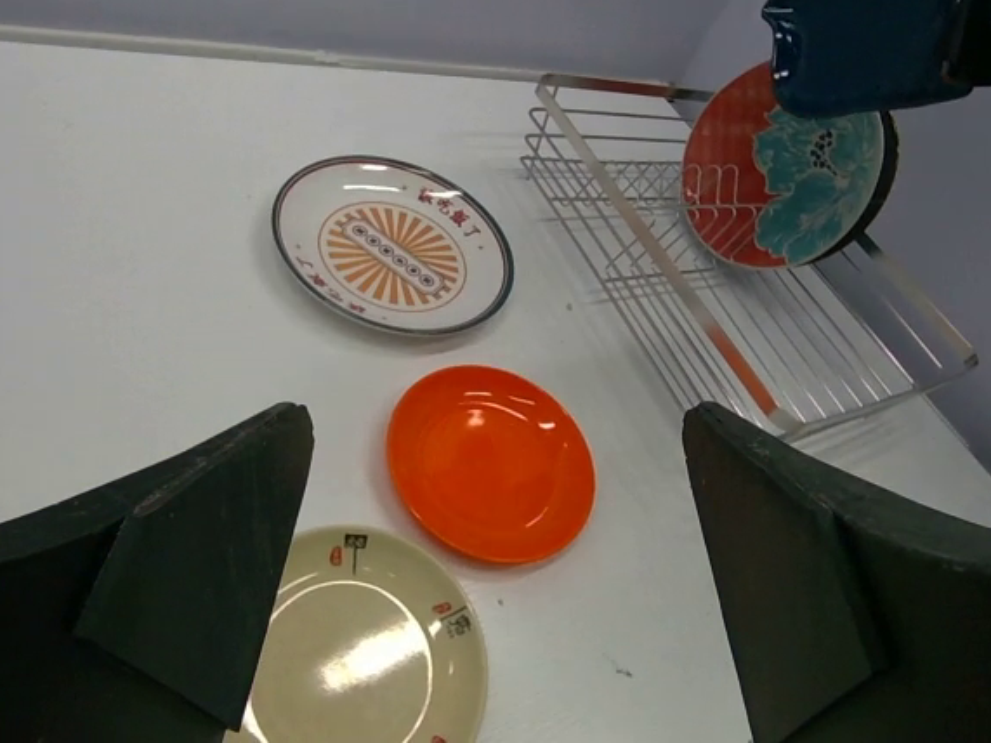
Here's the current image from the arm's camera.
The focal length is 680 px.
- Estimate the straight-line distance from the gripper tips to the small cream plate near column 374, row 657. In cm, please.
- 28.0 cm
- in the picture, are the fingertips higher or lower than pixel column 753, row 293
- lower
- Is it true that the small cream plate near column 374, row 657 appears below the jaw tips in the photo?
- yes
